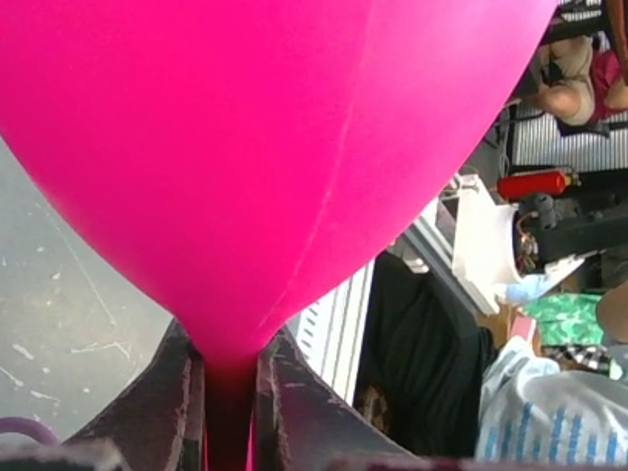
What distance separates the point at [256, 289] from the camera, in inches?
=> 3.4 in
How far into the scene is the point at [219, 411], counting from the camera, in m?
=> 0.084 m
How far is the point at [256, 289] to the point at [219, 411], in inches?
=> 0.6 in
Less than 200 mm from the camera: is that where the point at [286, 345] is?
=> Yes
